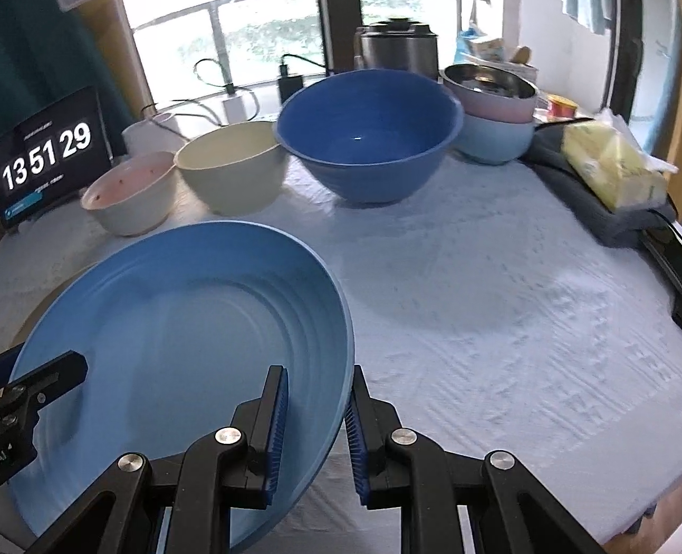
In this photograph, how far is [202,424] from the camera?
0.429 ft

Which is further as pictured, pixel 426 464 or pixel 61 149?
pixel 61 149

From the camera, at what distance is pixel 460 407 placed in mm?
165

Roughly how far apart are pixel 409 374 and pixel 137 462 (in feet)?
0.505

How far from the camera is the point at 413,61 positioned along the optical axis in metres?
0.286

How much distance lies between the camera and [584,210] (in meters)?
0.265

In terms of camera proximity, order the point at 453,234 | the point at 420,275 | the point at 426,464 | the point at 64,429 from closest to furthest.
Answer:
1. the point at 426,464
2. the point at 64,429
3. the point at 420,275
4. the point at 453,234

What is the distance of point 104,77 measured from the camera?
0.342m

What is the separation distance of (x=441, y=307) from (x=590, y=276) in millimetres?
149

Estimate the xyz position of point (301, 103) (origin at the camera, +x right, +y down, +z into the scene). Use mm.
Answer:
(-36, -176, 293)

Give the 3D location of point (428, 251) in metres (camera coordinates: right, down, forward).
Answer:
(0.070, -0.021, 0.256)

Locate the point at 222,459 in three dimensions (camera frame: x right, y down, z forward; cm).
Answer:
(-2.8, 4.4, 6.6)

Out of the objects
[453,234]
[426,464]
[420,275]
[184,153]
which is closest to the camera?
[426,464]

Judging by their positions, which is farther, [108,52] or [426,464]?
[108,52]

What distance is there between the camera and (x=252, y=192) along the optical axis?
0.284 metres

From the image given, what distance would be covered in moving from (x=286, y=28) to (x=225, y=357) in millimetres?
2004

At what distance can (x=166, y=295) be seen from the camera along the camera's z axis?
0.583ft

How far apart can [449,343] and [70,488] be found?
0.232 m

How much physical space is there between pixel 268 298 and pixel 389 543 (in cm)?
14.1

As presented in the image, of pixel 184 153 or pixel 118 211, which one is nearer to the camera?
pixel 118 211

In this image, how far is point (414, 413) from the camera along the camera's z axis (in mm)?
165

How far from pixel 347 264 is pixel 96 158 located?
1.476 feet

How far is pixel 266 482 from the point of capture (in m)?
0.065
